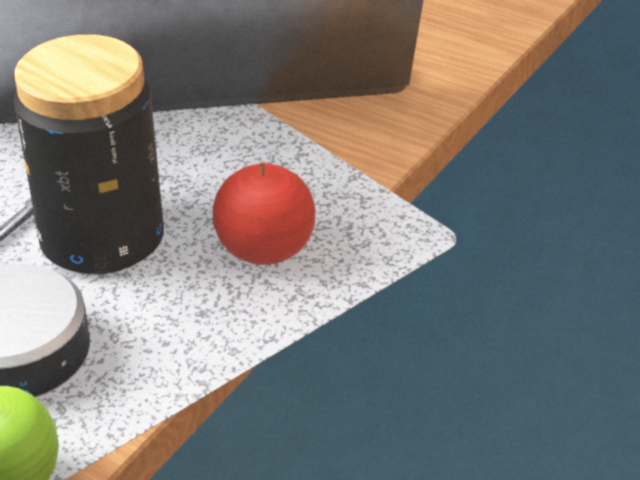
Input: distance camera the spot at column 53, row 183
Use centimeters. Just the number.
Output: 75.6
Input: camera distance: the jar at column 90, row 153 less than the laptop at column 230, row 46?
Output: yep
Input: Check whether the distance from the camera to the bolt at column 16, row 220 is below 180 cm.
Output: yep
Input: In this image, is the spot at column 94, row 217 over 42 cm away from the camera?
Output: yep
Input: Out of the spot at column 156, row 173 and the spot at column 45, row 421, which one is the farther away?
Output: spot at column 156, row 173
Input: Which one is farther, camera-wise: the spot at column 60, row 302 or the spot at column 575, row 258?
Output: spot at column 575, row 258
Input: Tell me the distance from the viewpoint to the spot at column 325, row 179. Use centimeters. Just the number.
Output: 87.8
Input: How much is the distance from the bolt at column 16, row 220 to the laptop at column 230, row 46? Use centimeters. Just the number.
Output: 18.7
